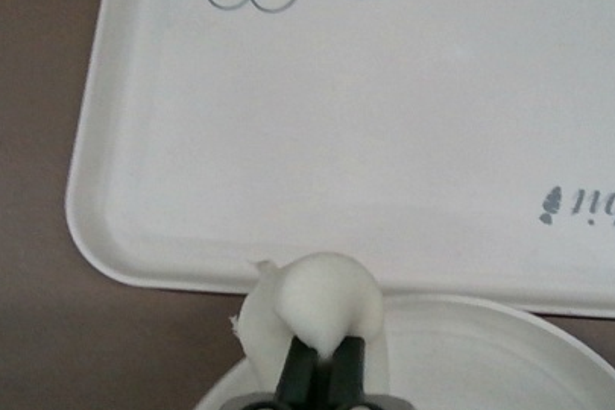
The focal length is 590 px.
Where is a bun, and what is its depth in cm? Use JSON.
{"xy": [310, 304], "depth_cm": 15.4}
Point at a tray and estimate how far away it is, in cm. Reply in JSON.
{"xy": [480, 46], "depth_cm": 26.0}
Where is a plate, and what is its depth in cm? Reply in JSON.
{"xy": [556, 395], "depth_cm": 21.8}
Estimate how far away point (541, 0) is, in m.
0.267
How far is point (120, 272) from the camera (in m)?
0.223
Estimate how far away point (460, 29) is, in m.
0.261
